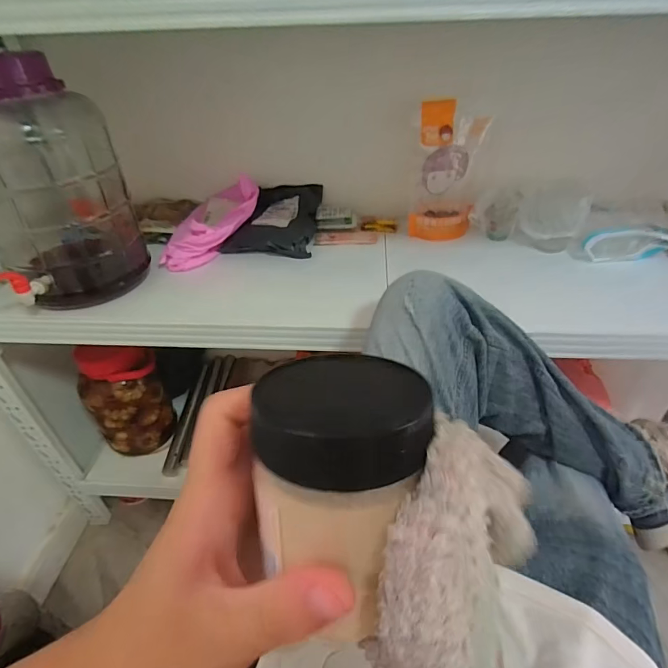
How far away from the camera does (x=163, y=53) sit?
0.924 meters

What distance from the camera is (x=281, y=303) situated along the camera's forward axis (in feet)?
2.597

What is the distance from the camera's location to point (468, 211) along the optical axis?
33.62 inches

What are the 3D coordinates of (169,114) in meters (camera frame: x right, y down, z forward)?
(-0.407, -0.544, 1.025)

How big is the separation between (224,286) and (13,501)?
60.4 centimetres

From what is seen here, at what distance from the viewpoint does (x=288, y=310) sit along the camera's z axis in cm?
79.0

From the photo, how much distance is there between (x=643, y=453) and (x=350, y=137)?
0.997 meters

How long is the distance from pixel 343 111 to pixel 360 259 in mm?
560

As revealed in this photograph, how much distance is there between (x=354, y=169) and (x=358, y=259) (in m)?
0.524

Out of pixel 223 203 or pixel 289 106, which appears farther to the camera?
pixel 289 106

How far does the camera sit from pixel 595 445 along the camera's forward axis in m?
0.539

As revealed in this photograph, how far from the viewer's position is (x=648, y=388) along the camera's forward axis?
39.90 inches

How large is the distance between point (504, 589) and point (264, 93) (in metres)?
1.157

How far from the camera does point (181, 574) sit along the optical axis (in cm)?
14.0

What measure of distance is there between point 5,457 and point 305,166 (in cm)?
100.4

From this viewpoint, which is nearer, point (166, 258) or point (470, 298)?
point (470, 298)

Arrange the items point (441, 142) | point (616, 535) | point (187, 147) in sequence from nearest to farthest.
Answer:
point (616, 535)
point (441, 142)
point (187, 147)

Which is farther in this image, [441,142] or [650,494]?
[441,142]

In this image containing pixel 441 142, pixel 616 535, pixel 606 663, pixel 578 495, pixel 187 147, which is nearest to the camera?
pixel 606 663

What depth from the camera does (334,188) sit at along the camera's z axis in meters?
1.240

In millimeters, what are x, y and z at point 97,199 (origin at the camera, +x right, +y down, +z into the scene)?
(-370, -210, 646)

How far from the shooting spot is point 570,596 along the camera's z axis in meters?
0.369

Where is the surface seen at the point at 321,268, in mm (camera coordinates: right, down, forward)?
(-25, -125, 794)
